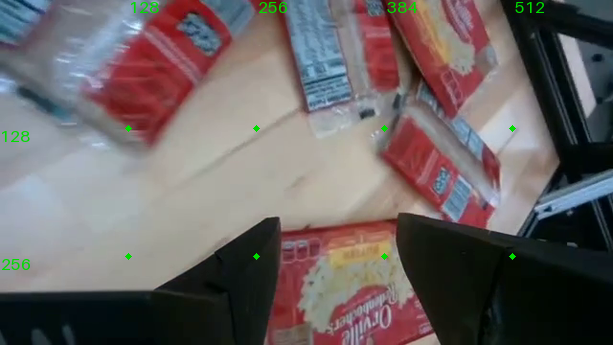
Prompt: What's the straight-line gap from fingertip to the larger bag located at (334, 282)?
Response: 0.139 metres.

